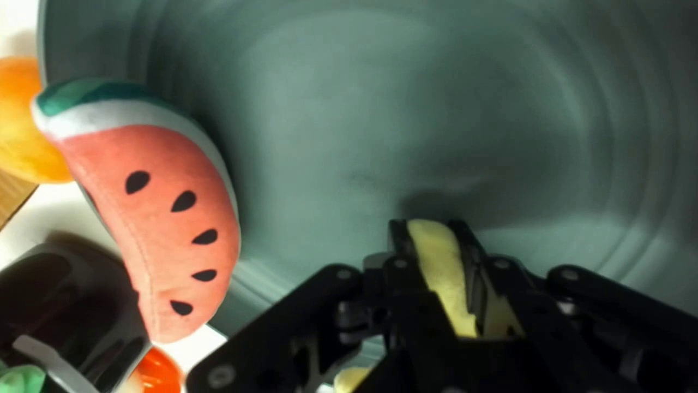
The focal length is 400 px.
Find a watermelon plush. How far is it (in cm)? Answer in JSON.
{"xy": [142, 154], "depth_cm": 15.0}
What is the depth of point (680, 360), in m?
0.093
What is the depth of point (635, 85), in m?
0.129
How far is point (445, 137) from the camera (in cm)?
15.8
